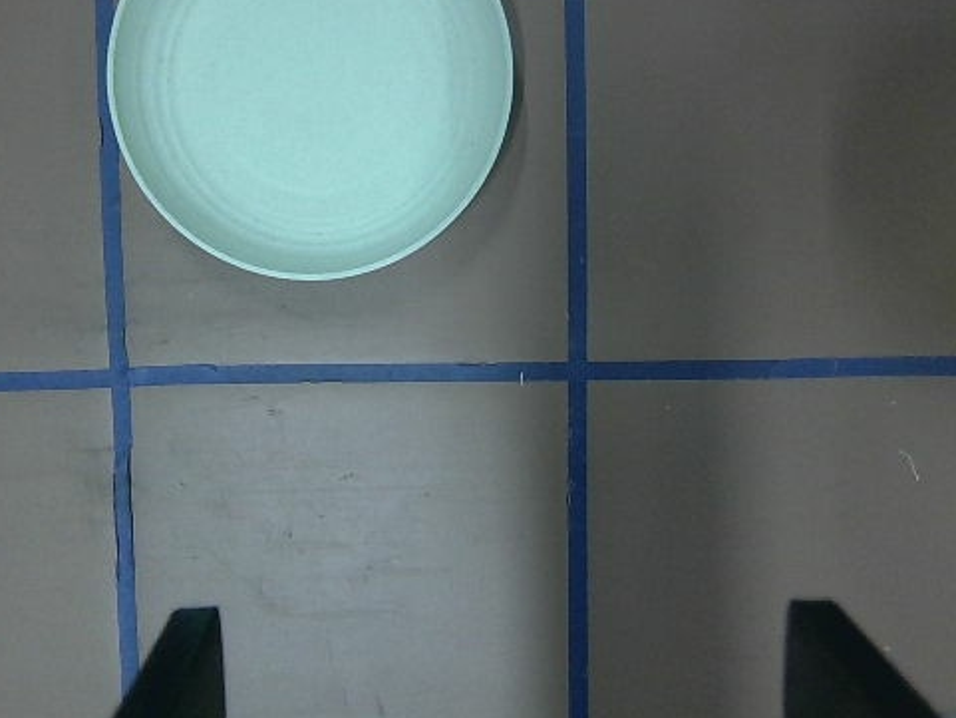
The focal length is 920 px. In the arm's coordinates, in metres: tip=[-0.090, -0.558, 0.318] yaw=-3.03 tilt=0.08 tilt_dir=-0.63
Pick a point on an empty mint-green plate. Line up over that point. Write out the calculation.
Empty mint-green plate: pixel (309, 68)
Going straight down, the gripper lands at: (486, 372)
Error right in the image ≈ -0.089 m
Error up in the image ≈ 0.158 m
Image right, in the arm's axes = (cos(yaw), sin(yaw)) = (cos(-3.03), sin(-3.03)) = (-0.994, -0.111)
Image up, in the arm's axes = (-sin(yaw), cos(yaw)) = (0.111, -0.994)
Move = error right × image right + error up × image up = -0.089 × (-0.994, -0.111) + 0.158 × (0.111, -0.994) = (0.106, -0.147) m
New position = tip + move = (-0.090, -0.558) + (0.106, -0.147) = (0.016, -0.705) m
Distance to move = √(0.106² + (-0.147)²) = 0.181 m
Already lined up (within 0.02 m)? 0.181 ≥ 0.02, so no
